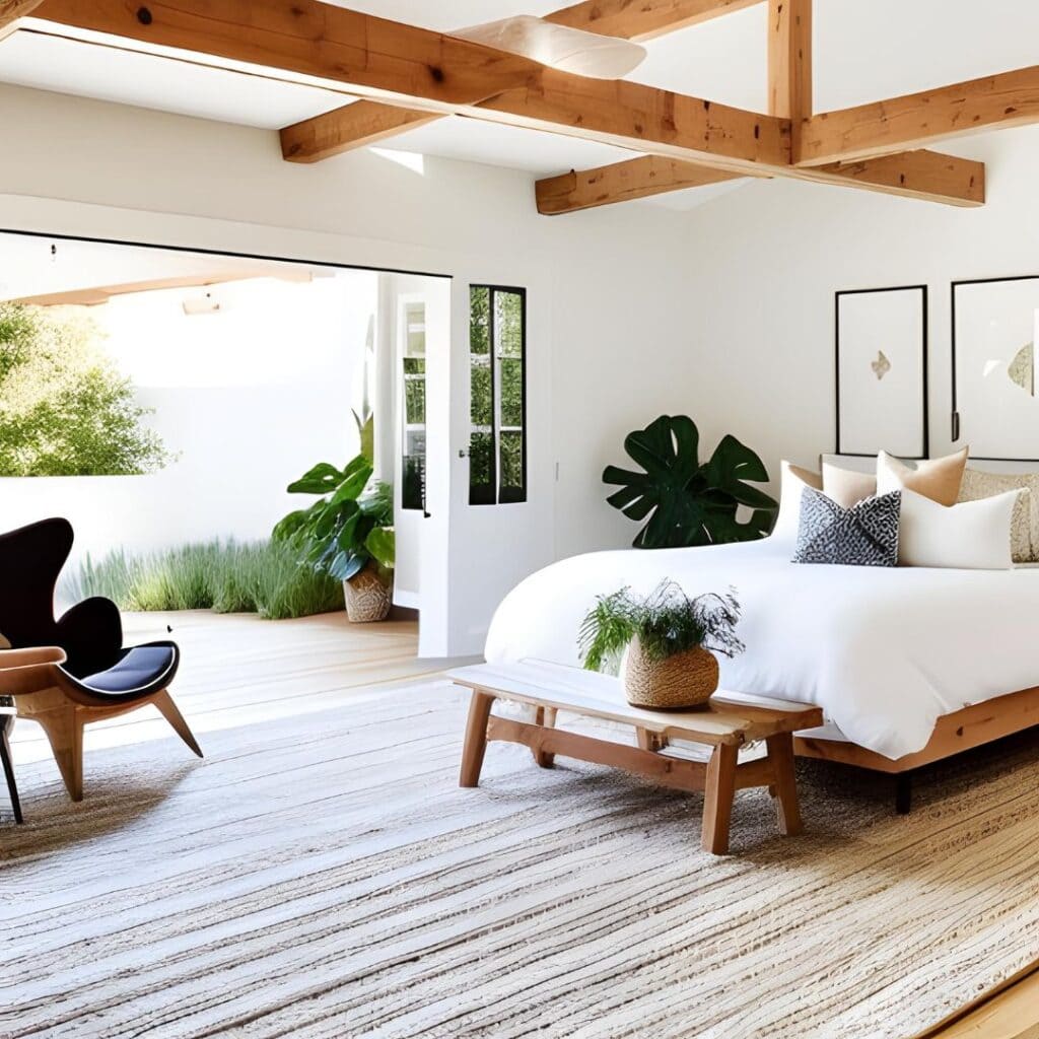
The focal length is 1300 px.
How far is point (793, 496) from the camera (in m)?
6.023
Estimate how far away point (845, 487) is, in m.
5.668
